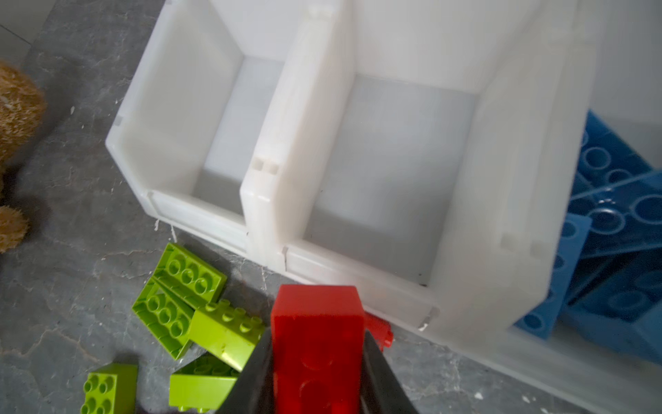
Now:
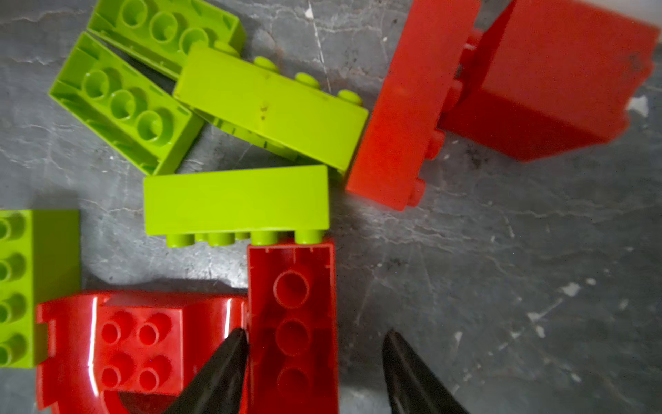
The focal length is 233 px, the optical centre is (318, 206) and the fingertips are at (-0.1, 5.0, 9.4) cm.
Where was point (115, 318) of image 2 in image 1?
out of view
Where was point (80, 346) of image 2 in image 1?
out of view
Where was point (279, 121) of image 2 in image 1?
[229, 354]
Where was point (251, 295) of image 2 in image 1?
out of view
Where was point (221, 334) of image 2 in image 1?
out of view
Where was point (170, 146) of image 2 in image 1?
[186, 339]
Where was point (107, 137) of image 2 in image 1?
[156, 334]
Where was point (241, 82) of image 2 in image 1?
[214, 332]
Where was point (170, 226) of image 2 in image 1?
[181, 401]
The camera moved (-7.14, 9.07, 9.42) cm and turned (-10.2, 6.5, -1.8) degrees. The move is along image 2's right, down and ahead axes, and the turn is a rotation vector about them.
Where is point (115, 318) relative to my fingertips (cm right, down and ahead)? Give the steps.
In image 1: out of view, so can't triangulate
Estimated depth ≈ 9.3 cm
Right of the camera ≈ -8.1 cm
Down from the camera ≈ 4.2 cm
Offset = (right, down, depth) - fingertips = (-8.1, 4.2, 9.3) - (-0.1, 5.0, 9.4) = (-8.0, -0.8, -0.1) cm
Would closing now pinch that exact spot? no
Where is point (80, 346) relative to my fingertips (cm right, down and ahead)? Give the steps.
In image 1: out of view, so can't triangulate
Estimated depth ≈ 10.5 cm
Right of the camera ≈ -10.8 cm
Down from the camera ≈ 5.9 cm
Offset = (right, down, depth) - fingertips = (-10.8, 5.9, 10.5) - (-0.1, 5.0, 9.4) = (-10.7, 0.9, 1.1) cm
Would closing now pinch that exact spot? no
